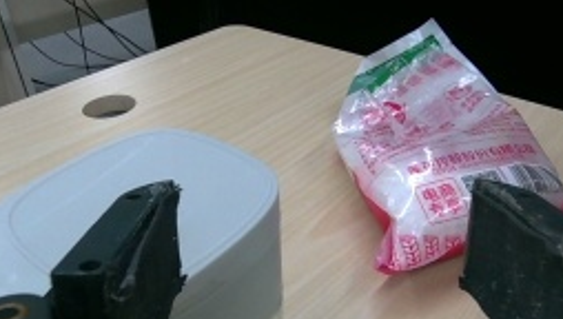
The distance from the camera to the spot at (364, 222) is 12.6in.
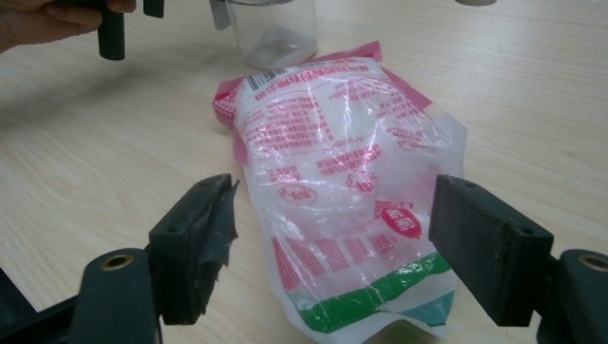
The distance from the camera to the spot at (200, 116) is 10.8in.
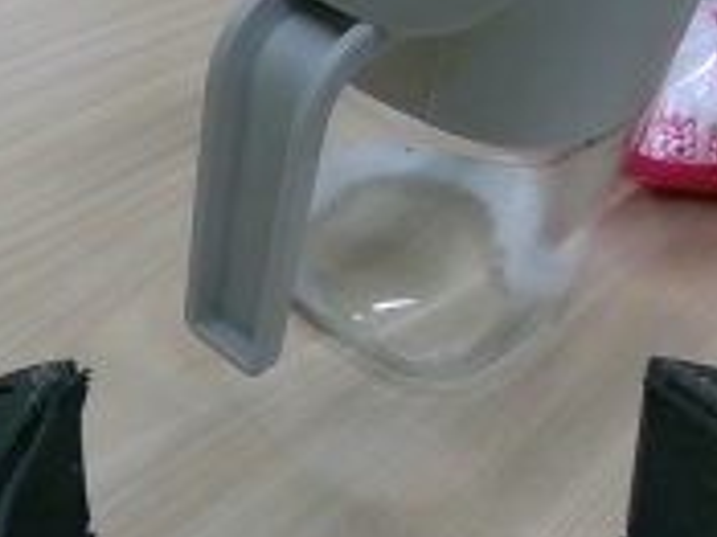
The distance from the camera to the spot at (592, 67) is 6.1in.
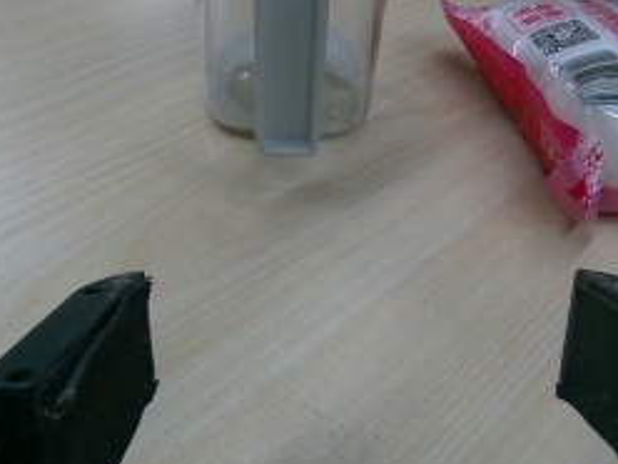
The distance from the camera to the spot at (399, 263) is 7.5in.
